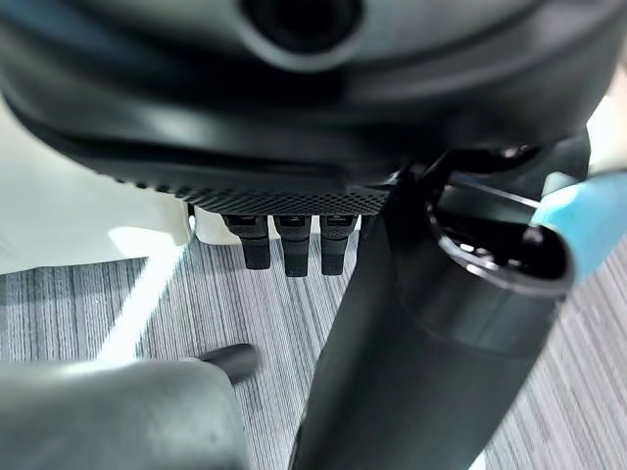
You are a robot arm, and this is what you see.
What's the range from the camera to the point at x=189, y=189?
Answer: The distance from the camera to the point at x=189, y=189 is 7.0 cm.
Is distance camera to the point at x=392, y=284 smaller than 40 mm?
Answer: No.
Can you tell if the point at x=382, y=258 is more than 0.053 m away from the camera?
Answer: Yes.
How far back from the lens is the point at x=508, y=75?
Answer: The distance from the camera to the point at x=508, y=75 is 4.8 cm.
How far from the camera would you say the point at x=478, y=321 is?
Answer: The distance from the camera to the point at x=478, y=321 is 5.8 cm.
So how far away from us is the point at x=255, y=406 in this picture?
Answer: The z-distance from the camera to the point at x=255, y=406 is 55.5 cm.
